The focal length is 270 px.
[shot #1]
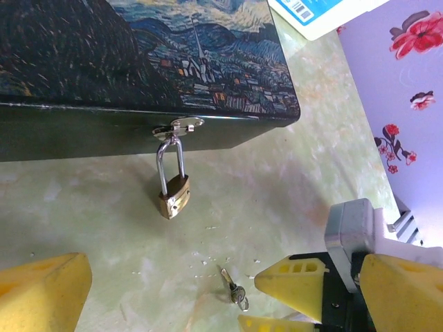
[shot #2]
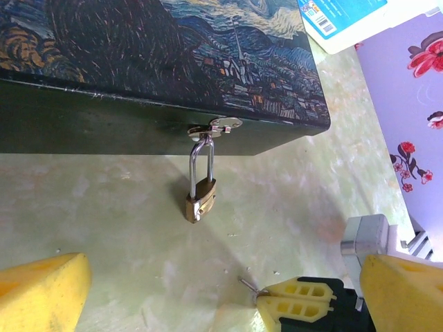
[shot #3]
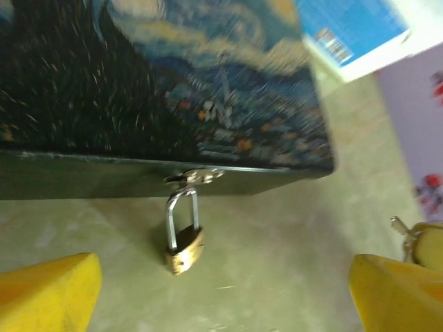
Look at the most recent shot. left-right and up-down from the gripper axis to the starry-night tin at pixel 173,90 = Left: 2.6 cm, up: 4.0 cm.
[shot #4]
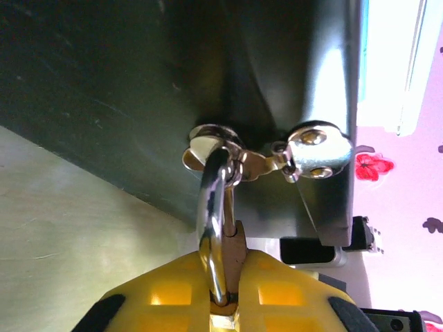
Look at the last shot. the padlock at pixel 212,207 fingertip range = 3.9 cm.
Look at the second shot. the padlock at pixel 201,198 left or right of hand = Left.
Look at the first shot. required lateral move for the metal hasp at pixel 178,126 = Left.
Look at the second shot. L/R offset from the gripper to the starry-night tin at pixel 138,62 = Left: 3.9 cm.
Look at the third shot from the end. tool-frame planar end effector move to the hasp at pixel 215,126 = Left: 0.6 cm, up: 1.5 cm.
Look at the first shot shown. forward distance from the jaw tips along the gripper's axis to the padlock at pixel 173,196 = 9.7 cm.
